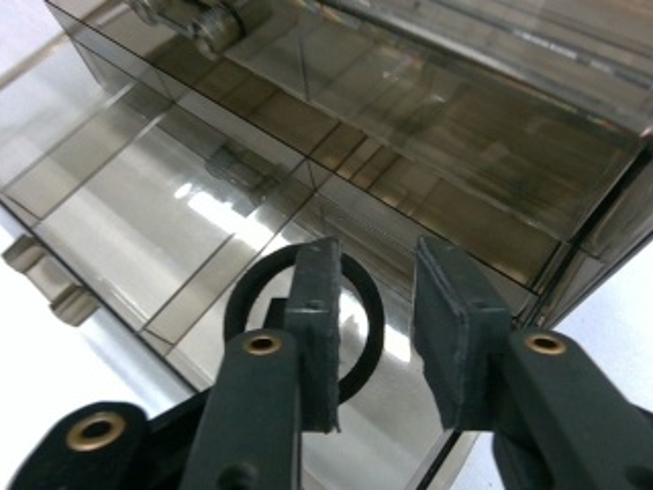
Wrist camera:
1. Checking: how far is point (598,82) from my camera right now? Give it in inches. Use a full sentence.
The depth at point (598,82) is 2.6 inches.
2. am i right that point (15,150) is further from camera than point (64,54)
(yes/no)
no
3. For this image, determine the depth of point (129,107). Give it in inches. Use a full sentence.
The depth at point (129,107) is 8.9 inches.
4. Say how much deeper point (70,68) sits than point (54,284). Give it in inches. Use a full sentence.
Subtracting the depth of point (54,284) from that of point (70,68) gives 4.9 inches.
5. What's the camera's distance to point (490,33)? Give it in inches. Use a full sentence.
The photo places point (490,33) at a depth of 2.9 inches.
6. Can you measure point (598,82) to point (54,284)? Give it in inches. Use a full sentence.
The distance of point (598,82) from point (54,284) is about 5.2 inches.
